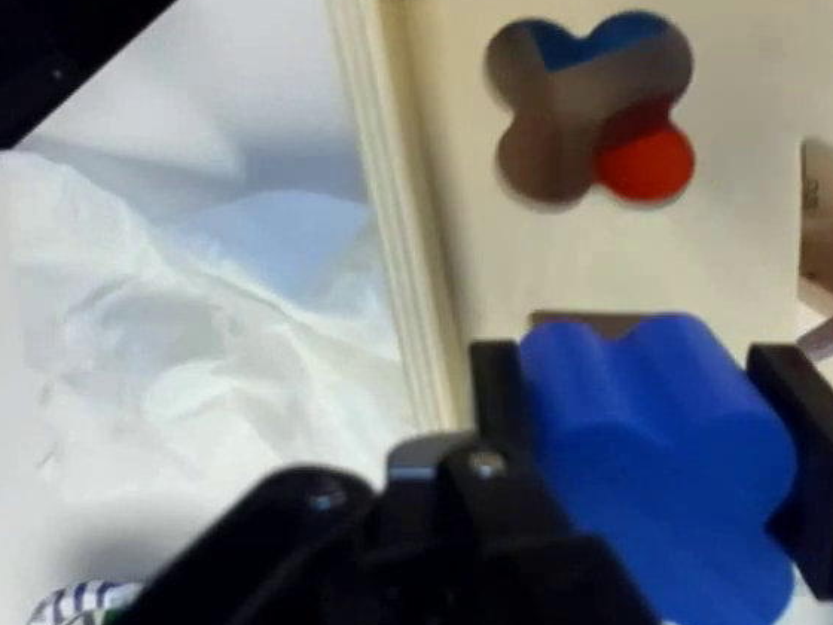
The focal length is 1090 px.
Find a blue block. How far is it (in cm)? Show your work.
Location: (667, 448)
Endpoints: (561, 323), (785, 609)
Span in the image = sqrt((785 - 561)^2 + (609 - 323)^2) = 363 px
True span: about 5.1 cm
Distance = focal length * true span / span in the image = 1090 * 5.1 / 363 = 15.3 cm
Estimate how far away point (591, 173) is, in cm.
21.4
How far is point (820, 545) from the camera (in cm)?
13.6
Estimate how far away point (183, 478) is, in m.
0.475
